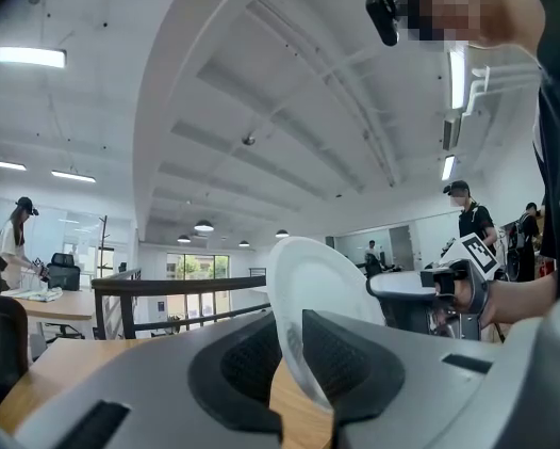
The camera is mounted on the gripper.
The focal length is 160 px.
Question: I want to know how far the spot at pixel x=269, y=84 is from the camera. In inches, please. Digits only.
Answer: 82.9

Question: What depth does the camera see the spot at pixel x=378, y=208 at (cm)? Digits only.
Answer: 512.6

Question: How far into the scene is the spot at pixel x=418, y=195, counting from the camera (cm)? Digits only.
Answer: 417.1

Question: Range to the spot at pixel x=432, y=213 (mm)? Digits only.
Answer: 3861

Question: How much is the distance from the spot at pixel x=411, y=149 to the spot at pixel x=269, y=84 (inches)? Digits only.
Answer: 137.1

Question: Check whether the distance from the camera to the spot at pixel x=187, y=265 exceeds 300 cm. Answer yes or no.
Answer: Yes

